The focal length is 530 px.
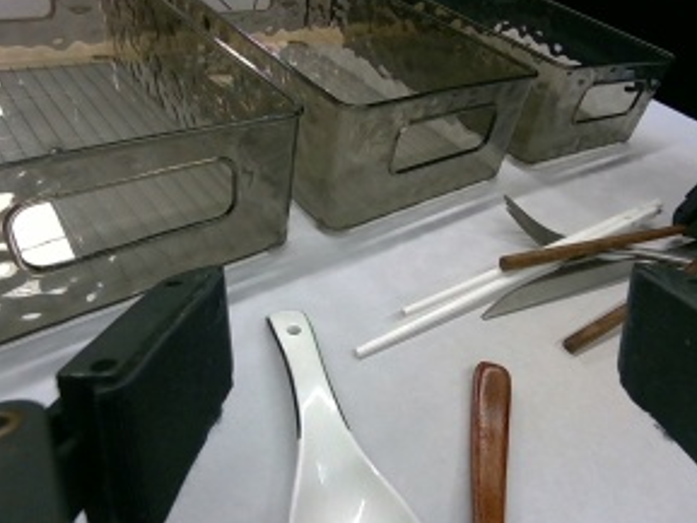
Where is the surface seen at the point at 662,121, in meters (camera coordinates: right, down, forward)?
(0.312, -0.139, 0.495)

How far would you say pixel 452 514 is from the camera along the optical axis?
7.10 inches

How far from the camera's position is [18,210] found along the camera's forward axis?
0.179m

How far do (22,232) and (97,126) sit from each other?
0.108 meters

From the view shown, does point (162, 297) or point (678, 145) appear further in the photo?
point (678, 145)

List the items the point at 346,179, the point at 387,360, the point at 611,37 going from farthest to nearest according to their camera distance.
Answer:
the point at 611,37 > the point at 346,179 > the point at 387,360

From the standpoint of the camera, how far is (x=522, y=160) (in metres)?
0.377

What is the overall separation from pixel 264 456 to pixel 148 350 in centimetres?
13.1

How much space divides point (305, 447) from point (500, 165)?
24.7 centimetres

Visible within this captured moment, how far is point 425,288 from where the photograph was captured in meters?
0.267

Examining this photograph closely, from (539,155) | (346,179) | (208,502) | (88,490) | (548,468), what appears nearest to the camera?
(88,490)

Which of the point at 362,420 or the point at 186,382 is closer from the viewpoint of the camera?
the point at 186,382

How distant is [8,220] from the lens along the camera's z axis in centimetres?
17.9

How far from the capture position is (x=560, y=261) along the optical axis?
0.956 ft

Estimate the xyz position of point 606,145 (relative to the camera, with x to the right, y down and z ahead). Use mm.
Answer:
(219, -98, 426)

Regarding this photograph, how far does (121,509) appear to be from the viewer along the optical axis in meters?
0.068

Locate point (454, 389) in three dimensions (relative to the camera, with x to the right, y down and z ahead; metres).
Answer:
(0.046, 0.055, 0.221)

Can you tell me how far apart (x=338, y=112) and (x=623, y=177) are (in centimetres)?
27.0

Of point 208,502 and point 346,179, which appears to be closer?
point 208,502

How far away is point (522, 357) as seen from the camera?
240 mm

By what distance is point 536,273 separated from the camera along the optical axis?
0.287m

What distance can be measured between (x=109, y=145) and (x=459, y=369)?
0.164m

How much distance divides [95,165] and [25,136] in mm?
170
